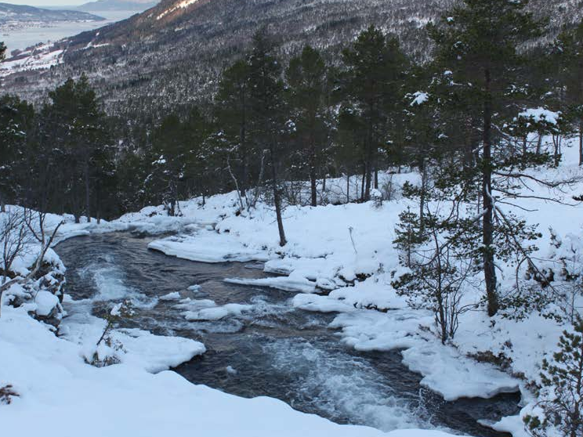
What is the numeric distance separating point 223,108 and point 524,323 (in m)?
25.9

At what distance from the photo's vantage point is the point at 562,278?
494 inches

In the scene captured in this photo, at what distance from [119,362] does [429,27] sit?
38.2 ft

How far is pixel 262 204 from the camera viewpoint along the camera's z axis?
31613mm

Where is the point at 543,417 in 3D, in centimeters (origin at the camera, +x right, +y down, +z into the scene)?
(468, 371, 826)

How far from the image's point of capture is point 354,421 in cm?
944

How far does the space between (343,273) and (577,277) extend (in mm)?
8800

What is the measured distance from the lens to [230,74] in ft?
96.0

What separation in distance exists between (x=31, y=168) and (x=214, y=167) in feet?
59.9

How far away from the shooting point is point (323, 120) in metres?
29.8

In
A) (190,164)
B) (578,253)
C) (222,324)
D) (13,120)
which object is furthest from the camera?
(190,164)

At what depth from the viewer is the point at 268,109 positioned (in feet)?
68.3

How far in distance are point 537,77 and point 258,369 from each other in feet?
34.8

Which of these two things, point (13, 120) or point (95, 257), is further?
point (13, 120)

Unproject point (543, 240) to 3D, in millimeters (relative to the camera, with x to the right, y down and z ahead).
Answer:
(8970, 782, 16014)

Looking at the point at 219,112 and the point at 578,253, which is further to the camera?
the point at 219,112

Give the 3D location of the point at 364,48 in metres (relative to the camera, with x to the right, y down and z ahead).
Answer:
(4.03, -9.41, 24.63)

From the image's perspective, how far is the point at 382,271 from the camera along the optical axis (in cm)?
1814

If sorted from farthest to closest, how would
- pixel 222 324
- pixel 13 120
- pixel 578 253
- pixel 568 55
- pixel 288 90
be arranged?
pixel 13 120 > pixel 288 90 > pixel 222 324 > pixel 578 253 > pixel 568 55

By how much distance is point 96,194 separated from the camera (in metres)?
39.6

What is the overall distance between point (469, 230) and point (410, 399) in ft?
15.3

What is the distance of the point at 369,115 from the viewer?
26259 millimetres

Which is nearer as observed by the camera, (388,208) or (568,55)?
(568,55)
